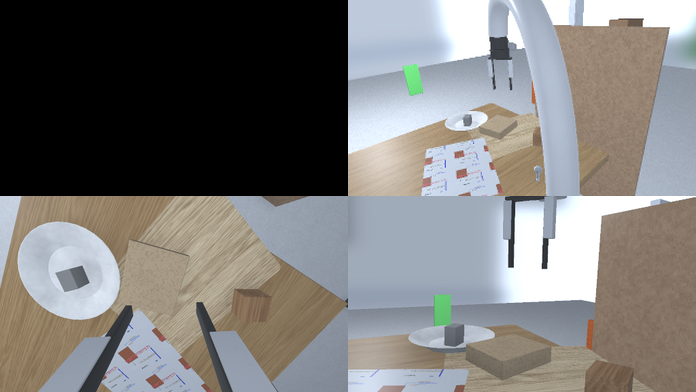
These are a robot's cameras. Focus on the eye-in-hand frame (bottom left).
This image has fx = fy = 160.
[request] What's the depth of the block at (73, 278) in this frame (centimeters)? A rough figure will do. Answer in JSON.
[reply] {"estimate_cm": 27}
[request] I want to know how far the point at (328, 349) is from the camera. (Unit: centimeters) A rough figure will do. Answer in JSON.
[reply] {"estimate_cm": 117}
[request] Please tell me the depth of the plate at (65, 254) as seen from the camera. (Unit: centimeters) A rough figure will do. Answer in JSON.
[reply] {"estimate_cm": 30}
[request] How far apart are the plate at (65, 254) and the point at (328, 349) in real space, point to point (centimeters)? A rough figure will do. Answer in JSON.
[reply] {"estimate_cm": 168}
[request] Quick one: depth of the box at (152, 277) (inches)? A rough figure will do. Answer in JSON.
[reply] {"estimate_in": 11}
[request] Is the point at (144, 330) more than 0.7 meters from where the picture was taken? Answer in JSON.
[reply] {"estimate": false}
